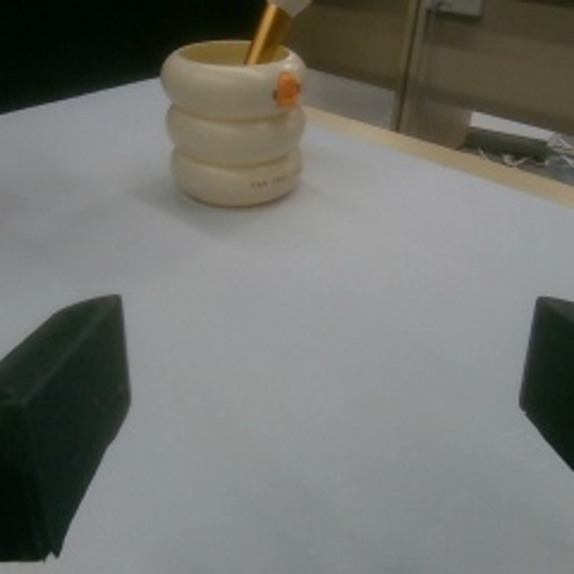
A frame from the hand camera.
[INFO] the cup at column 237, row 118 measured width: 9.7 centimeters
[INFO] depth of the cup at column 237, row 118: 34.6 centimeters
